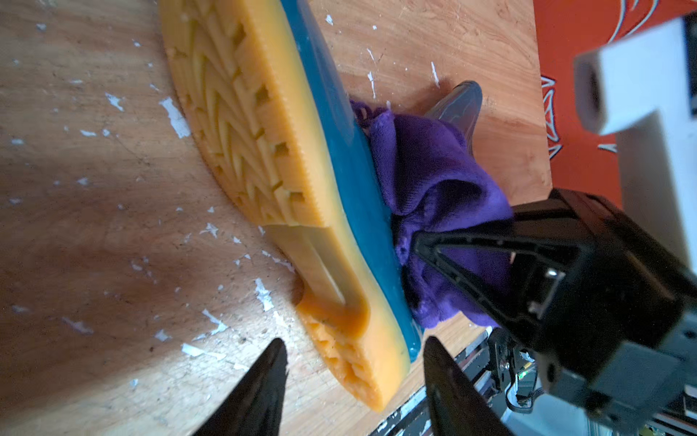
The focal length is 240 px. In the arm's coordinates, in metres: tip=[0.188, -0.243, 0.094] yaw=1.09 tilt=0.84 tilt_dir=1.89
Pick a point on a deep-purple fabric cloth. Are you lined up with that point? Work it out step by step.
Deep-purple fabric cloth: at (441, 194)
Going straight down, the gripper lands at: (278, 304)
Error right in the picture ≈ 0.063 m
Error up in the picture ≈ 0.062 m
Picture right, in the arm's axes = (cos(yaw), sin(yaw)) = (cos(1.09), sin(1.09)) = (0.462, 0.887)
Picture up, in the arm's axes = (-sin(yaw), cos(yaw)) = (-0.887, 0.462)
Move = error right * picture right + error up * picture up = 0.063 * (0.462, 0.887) + 0.062 * (-0.887, 0.462) = (-0.026, 0.085) m
Goal = tip + move = (0.188, -0.243) + (-0.026, 0.085) = (0.162, -0.158) m
Length of the move = sqrt((-0.026)^2 + 0.085^2) = 0.089 m
Lined up (within 0.02 m)? 0.089 >= 0.02, so no
